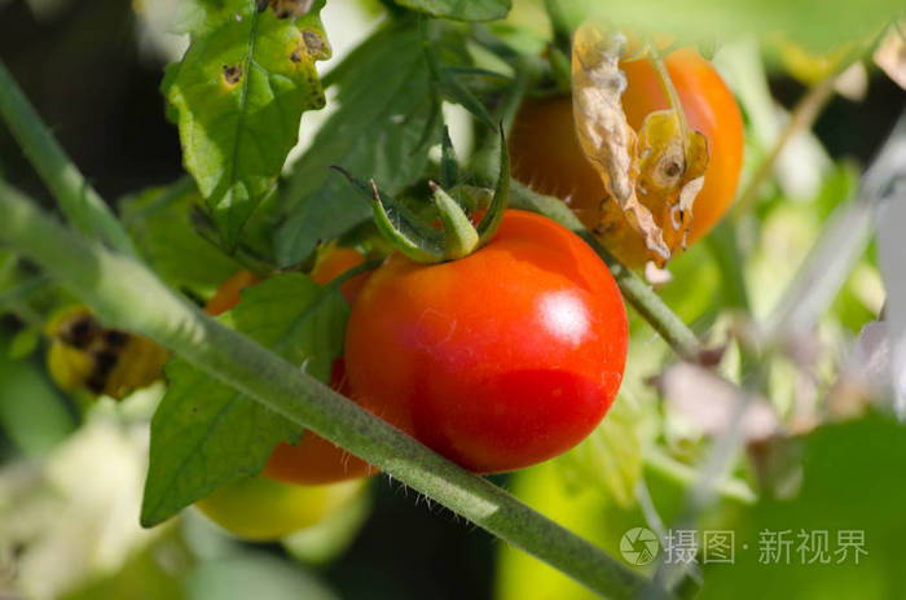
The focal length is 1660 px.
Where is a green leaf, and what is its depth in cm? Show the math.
Location: (229, 416)
Edges: (141, 520), (333, 287)
Size in the image = √((333 − 141)² + (520 − 287)²) = 302 px
Real size ≈ 5.9 cm
Depth = focal length × real size / size in the image = 1660 × 5.9 / 302 = 32.4 cm
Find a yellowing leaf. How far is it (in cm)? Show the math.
Location: (634, 156)
Edges: (585, 23), (668, 259)
Size in the image = √((668 − 585)² + (259 − 23)²) = 250 px
Real size ≈ 4.8 cm
Depth = focal length × real size / size in the image = 1660 × 4.8 / 250 = 31.9 cm
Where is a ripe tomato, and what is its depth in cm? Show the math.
Location: (492, 345)
Edges: (347, 371), (624, 322)
Size in the image = √((624 − 347)² + (371 − 322)²) = 281 px
Real size ≈ 5.1 cm
Depth = focal length × real size / size in the image = 1660 × 5.1 / 281 = 30.1 cm
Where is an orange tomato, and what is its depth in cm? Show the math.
Location: (641, 97)
Edges: (511, 160), (742, 123)
Size in the image = √((742 − 511)² + (160 − 123)²) = 234 px
Real size ≈ 4.9 cm
Depth = focal length × real size / size in the image = 1660 × 4.9 / 234 = 34.8 cm
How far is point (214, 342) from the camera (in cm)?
27.1
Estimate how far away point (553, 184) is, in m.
0.348
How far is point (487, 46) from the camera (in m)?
0.370
